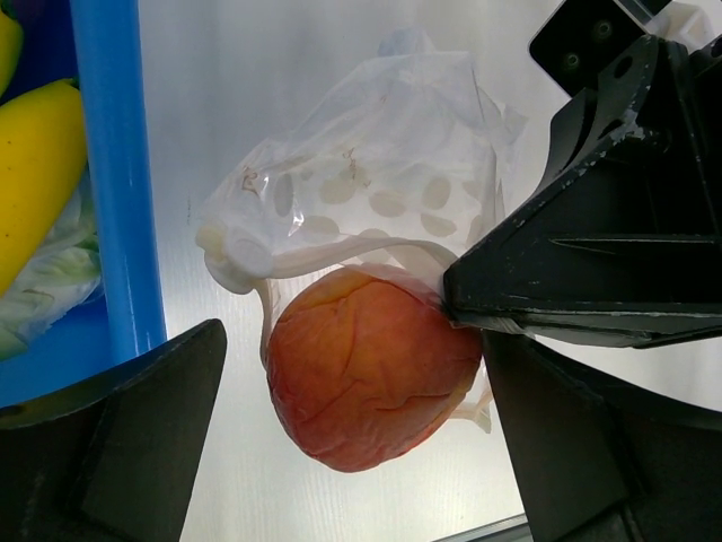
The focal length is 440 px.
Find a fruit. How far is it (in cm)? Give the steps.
Location: (369, 366)
Opposite edges: (296, 443), (430, 290)
Apparent size = sqrt((430 - 296)^2 + (443 - 290)^2) = 203 px
Physical size ≈ 6.0 cm
Distance from the camera = focal length * physical size / apparent size = 440 * 6.0 / 203 = 13.0 cm
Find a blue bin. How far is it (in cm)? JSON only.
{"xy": [86, 38], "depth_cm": 13.2}
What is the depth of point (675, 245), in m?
0.128
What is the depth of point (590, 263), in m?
0.124
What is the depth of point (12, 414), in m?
0.071
